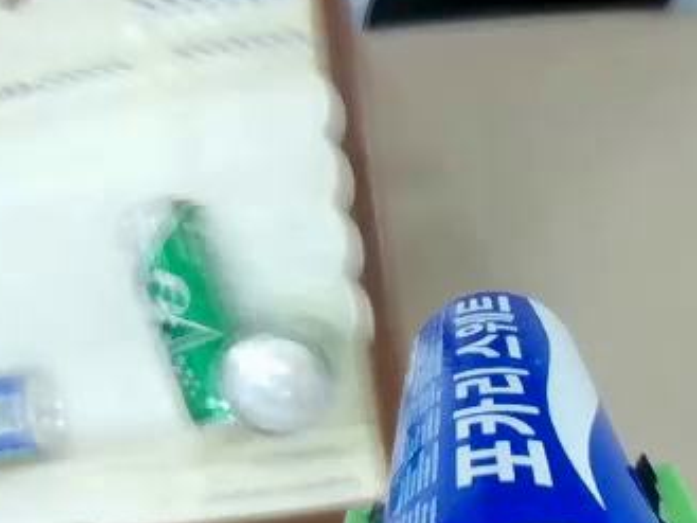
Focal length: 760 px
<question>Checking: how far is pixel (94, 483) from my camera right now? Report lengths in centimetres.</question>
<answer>That's 41.0 centimetres.</answer>
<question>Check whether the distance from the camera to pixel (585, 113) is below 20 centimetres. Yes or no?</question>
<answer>No.</answer>
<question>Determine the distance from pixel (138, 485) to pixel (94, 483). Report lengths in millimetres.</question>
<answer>I get 34 millimetres.</answer>
